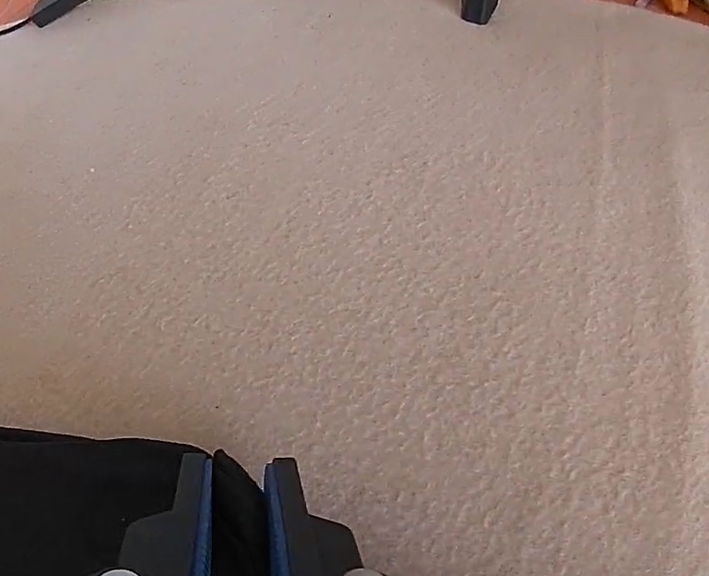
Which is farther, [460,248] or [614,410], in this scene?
[460,248]

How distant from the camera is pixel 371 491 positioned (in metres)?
0.131

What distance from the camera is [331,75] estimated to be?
216mm

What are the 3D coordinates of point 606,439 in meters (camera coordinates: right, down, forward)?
(0.066, 0.036, 0.131)

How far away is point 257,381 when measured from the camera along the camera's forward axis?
0.150 metres

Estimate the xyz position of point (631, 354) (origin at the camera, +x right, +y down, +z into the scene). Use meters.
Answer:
(0.077, 0.016, 0.143)

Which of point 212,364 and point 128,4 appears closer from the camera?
point 212,364

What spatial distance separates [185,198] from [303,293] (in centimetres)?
6.0

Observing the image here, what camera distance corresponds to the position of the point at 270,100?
21.2 centimetres

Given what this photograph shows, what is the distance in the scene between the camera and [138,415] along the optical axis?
0.481 feet

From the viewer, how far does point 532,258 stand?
16.2cm

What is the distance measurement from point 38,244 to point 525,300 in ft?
0.556

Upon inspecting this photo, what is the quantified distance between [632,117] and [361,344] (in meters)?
0.136

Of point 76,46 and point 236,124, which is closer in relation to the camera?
point 236,124

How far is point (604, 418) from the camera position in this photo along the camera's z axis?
0.134m

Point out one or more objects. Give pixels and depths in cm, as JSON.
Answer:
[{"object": "peach blanket", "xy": [411, 254], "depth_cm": 16.6}]

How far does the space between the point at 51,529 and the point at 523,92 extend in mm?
210

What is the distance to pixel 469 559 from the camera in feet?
0.391
